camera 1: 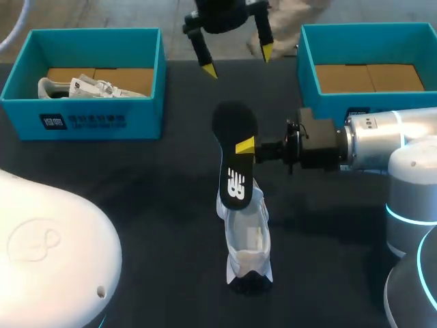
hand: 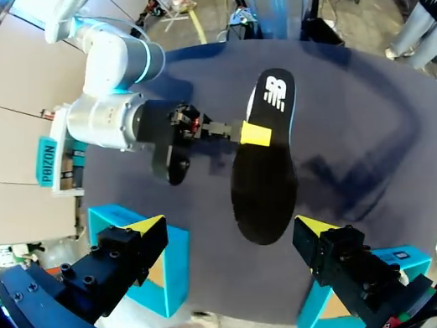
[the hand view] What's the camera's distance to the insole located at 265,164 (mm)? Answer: approx. 222 mm
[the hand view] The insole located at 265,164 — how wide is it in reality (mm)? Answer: approx. 72 mm
